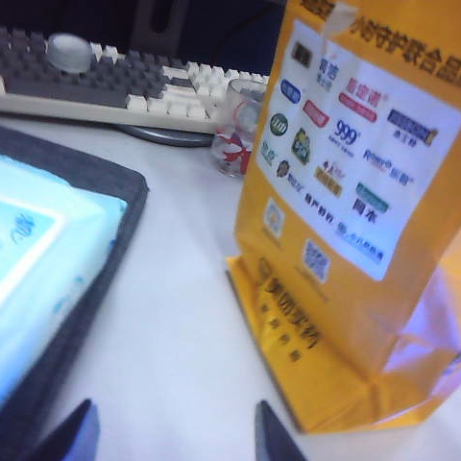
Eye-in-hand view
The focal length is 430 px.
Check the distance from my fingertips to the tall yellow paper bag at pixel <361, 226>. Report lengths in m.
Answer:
The gap is 0.130 m.
